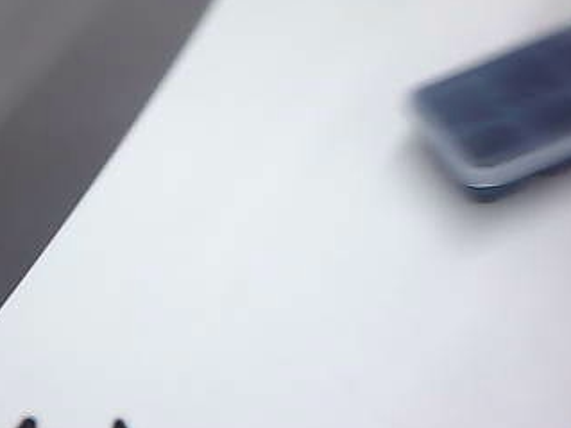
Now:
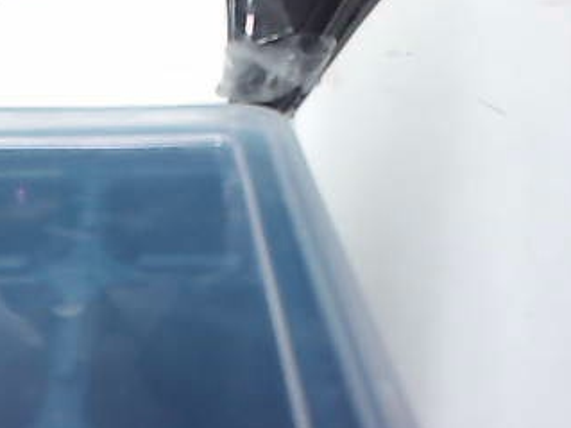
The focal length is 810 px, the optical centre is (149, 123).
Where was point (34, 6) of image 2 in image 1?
out of view
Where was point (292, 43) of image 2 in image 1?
moved
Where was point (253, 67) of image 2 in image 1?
moved
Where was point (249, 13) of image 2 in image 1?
moved
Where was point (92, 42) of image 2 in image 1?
out of view
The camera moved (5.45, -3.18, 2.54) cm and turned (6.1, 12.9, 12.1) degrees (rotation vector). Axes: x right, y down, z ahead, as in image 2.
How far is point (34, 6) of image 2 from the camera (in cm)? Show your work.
Same point in image 1: out of view, so can't triangulate
Estimated depth ≈ 59.9 cm
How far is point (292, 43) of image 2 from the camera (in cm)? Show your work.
Same point in image 1: it moved, so can't triangulate
Estimated depth ≈ 15.8 cm
